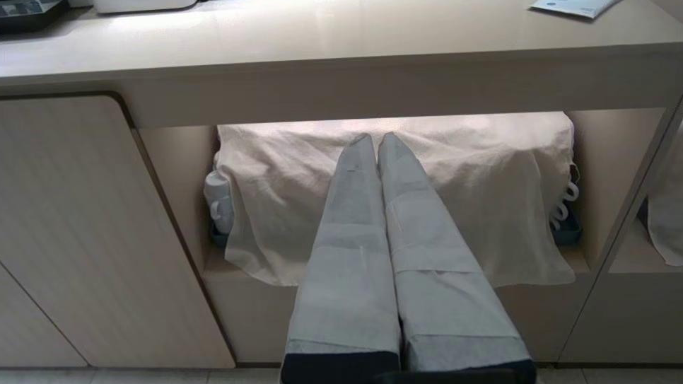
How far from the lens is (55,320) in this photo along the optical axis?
1088 mm

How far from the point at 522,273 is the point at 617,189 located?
0.785 feet

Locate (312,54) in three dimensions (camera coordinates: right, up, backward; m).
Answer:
(-0.040, 0.189, -0.624)

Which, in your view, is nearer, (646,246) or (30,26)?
(30,26)

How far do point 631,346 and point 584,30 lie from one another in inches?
33.20

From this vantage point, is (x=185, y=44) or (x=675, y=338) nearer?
(x=185, y=44)

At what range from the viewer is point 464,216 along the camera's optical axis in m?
0.92

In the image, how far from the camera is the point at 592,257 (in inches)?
35.97

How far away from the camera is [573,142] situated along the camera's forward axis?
3.105ft

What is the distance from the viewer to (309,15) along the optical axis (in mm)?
739

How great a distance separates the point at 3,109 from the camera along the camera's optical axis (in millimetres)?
678

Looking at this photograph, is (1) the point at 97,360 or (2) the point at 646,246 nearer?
(2) the point at 646,246

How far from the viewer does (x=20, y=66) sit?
67.3cm

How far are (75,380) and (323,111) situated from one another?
111.1 centimetres

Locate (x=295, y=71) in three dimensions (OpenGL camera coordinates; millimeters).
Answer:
(-63, 167, -627)

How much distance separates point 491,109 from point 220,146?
2.035 feet

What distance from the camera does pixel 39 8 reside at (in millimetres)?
724

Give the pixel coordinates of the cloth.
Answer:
(449,198)
